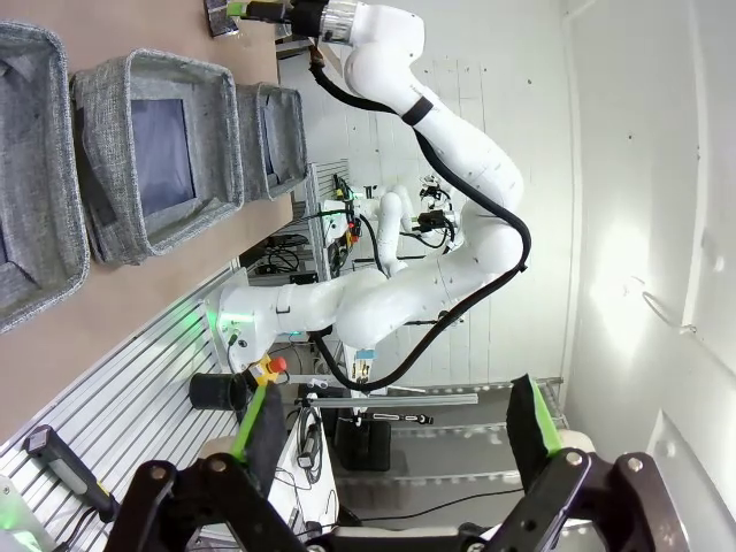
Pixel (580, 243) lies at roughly 3.41 m from the camera.
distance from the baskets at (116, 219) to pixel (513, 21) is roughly 3.70 m
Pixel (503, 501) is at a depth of 2.86 m.
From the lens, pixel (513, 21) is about 2.96 m away.
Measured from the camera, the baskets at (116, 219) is 0.37 m away.
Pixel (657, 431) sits 2.04 m from the camera.
